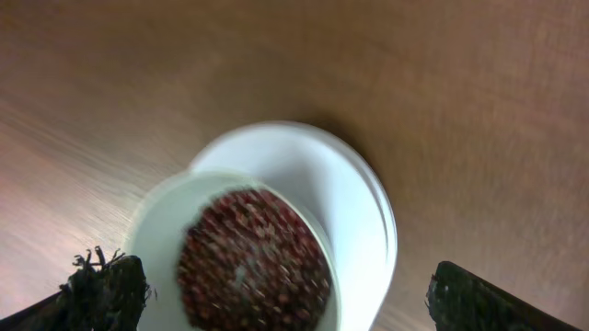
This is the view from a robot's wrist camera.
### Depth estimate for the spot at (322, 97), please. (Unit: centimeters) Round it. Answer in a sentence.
The spot at (322, 97) has a depth from the camera of 21 cm.

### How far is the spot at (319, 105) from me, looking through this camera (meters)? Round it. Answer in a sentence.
Along the camera's viewing axis, the spot at (319, 105) is 0.21 m out.

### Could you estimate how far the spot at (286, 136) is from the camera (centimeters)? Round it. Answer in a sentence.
The camera sees the spot at (286, 136) at a depth of 18 cm.

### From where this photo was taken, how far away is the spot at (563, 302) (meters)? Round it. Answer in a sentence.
The camera sees the spot at (563, 302) at a depth of 0.17 m.

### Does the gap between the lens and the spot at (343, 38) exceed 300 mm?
nope

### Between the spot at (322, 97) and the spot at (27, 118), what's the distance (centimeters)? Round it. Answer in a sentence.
The distance separating the spot at (322, 97) and the spot at (27, 118) is roughly 32 cm.

